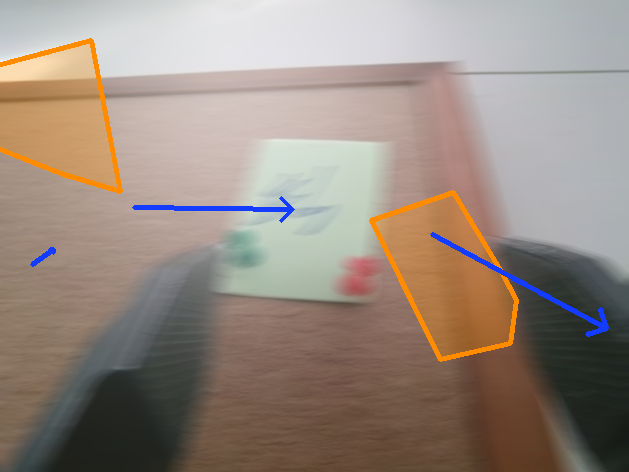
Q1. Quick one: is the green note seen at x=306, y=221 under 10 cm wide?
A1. Yep

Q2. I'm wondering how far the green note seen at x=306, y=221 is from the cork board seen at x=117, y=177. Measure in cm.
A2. 8.7 cm

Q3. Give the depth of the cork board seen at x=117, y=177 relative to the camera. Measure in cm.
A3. 16.3 cm

